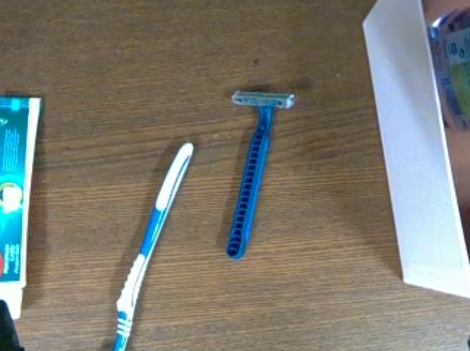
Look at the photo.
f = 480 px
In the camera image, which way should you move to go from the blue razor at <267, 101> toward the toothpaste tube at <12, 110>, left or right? left
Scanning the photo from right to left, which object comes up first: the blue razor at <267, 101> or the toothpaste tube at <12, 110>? the blue razor
